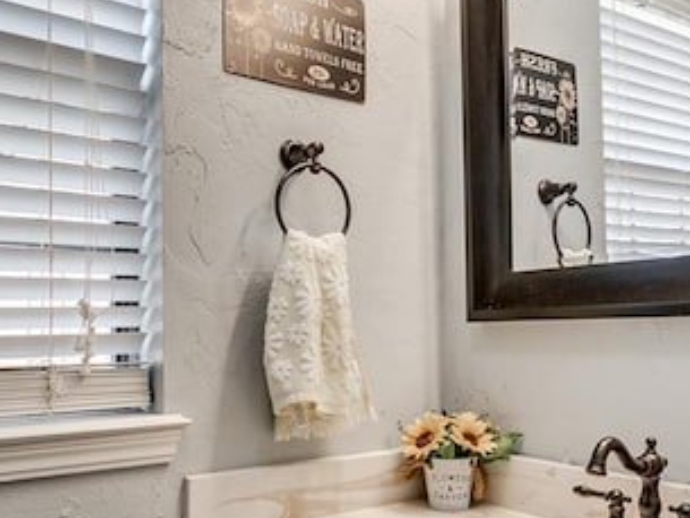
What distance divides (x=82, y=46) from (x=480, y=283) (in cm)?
74

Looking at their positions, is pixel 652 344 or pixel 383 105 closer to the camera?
pixel 652 344

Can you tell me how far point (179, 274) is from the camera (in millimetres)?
1070

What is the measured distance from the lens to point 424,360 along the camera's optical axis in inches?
53.2

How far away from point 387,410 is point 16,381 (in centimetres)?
63

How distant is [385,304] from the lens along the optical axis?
4.28 ft

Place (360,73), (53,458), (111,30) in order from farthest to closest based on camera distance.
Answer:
1. (360,73)
2. (111,30)
3. (53,458)

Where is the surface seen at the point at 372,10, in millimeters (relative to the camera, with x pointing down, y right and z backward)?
(-439, 49, -1347)

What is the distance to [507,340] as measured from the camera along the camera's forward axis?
1259 mm

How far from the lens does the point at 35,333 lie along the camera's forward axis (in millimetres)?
979

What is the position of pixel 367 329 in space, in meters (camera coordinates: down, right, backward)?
(0.13, 0.04, -1.27)

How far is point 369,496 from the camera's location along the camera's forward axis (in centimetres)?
122

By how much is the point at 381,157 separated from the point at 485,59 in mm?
247

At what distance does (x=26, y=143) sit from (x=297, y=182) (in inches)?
16.4

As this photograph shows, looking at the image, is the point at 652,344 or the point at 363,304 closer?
the point at 652,344

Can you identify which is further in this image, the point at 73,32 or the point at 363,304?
the point at 363,304

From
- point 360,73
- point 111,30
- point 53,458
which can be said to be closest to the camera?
point 53,458

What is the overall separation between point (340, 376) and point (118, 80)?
1.82 ft

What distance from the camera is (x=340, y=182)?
1.26 metres

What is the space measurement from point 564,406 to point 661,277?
0.88ft

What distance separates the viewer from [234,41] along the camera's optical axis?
3.83 ft

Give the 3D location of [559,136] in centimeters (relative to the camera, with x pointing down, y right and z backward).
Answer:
(-20, 36, -122)

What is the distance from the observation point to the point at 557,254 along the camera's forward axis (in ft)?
3.88
